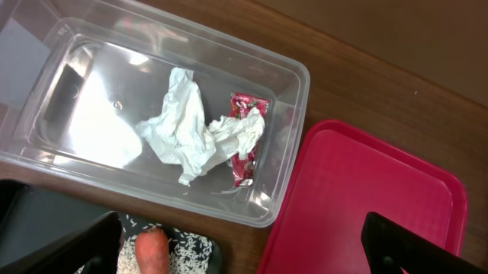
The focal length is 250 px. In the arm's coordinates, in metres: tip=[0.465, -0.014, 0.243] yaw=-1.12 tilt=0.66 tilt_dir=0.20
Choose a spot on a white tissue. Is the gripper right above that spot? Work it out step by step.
White tissue: at (192, 145)
Going straight down, the gripper lands at: (209, 194)
Gap right in the picture ~ -0.024 m
Gap up in the picture ~ 0.060 m
Picture right, in the arm's axes = (cos(yaw), sin(yaw)) = (cos(-1.12), sin(-1.12)) = (0.436, -0.900)
Picture up, in the arm's axes = (-sin(yaw), cos(yaw)) = (0.900, 0.436)
Move = gap right * picture right + gap up * picture up = -0.024 * (0.436, -0.900) + 0.060 * (0.900, 0.436) = (0.044, 0.048) m
Goal = tip + move = (0.465, -0.014) + (0.044, 0.048) = (0.509, 0.034) m
Distance to move = sqrt(0.044**2 + 0.048**2) = 0.065 m
Lined up (within 0.02 m)? 0.065 >= 0.02, so no
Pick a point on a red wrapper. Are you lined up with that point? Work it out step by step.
Red wrapper: at (245, 102)
Going straight down, the gripper lands at: (209, 194)
Gap right in the picture ~ 0.044 m
Gap up in the picture ~ 0.126 m
Picture right, in the arm's axes = (cos(yaw), sin(yaw)) = (cos(-1.12), sin(-1.12)) = (0.436, -0.900)
Picture up, in the arm's axes = (-sin(yaw), cos(yaw)) = (0.900, 0.436)
Move = gap right * picture right + gap up * picture up = 0.044 * (0.436, -0.900) + 0.126 * (0.900, 0.436) = (0.133, 0.015) m
Goal = tip + move = (0.465, -0.014) + (0.133, 0.015) = (0.598, 0.001) m
Distance to move = sqrt(0.133**2 + 0.015**2) = 0.134 m
Lined up (within 0.02 m)? 0.134 >= 0.02, so no
